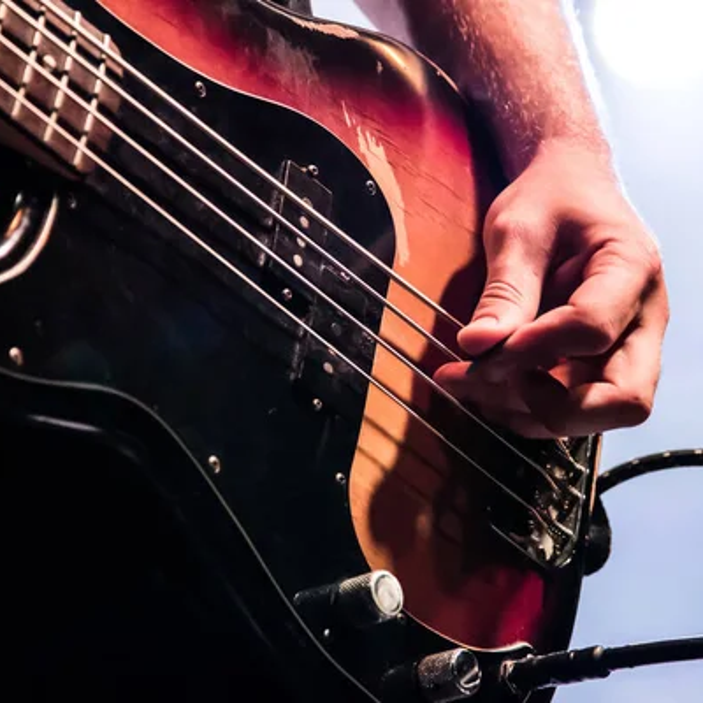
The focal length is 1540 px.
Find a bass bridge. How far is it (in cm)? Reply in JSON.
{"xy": [550, 501], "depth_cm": 83.5}
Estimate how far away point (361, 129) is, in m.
0.80
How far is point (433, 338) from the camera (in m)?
0.80
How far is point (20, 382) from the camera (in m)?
0.60
